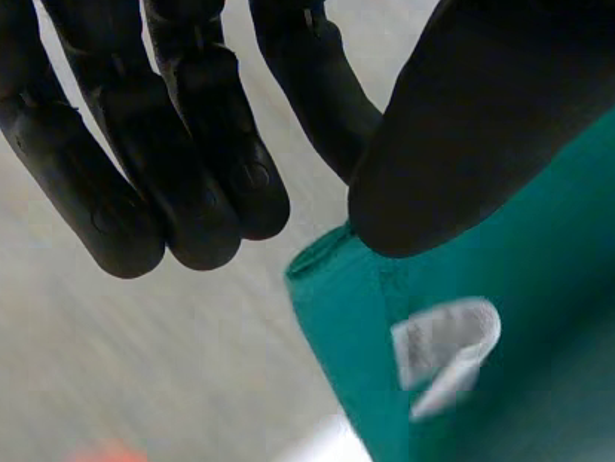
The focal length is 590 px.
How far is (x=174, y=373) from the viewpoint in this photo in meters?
0.586

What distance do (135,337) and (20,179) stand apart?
0.639 ft

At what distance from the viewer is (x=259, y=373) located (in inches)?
24.09

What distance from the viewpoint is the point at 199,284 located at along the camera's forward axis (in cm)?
60.3

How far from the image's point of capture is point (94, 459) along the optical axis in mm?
552

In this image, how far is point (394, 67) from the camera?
0.700 m

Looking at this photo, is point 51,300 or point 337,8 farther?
point 337,8

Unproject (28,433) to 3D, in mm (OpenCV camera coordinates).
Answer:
(-273, 198, 539)

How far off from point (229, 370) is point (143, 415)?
9.9 cm

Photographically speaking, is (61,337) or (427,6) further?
(427,6)

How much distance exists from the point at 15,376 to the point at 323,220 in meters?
0.356

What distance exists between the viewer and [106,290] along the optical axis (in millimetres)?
575

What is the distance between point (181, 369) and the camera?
23.17 inches

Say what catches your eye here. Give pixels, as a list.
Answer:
- green towel [563, 302]

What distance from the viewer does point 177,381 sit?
586 millimetres

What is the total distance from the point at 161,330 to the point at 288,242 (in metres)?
0.165

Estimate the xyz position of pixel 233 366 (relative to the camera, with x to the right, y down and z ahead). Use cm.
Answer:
(-7.8, 14.3, 60.5)
